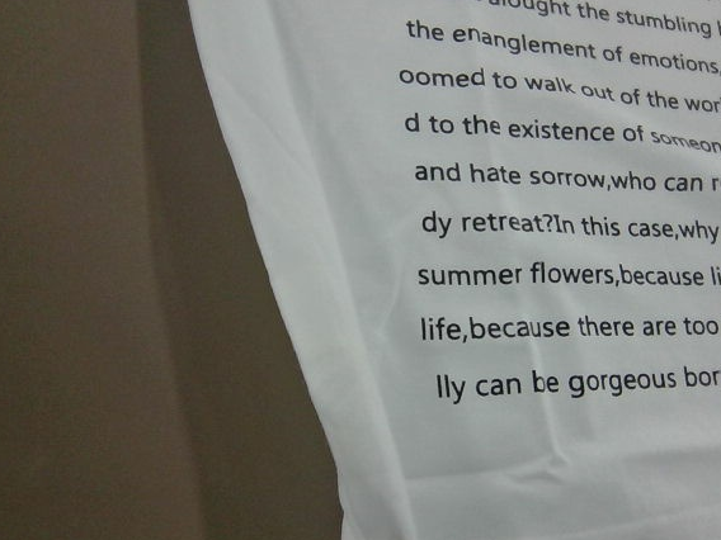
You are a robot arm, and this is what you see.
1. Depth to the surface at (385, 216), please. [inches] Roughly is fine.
9 inches.
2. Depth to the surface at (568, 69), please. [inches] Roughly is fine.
11 inches.
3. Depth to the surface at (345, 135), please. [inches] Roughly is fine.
10 inches.
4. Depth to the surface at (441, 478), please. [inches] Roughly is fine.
9 inches.
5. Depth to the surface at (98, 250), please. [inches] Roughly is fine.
8 inches.
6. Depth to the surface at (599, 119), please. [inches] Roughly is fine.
11 inches.
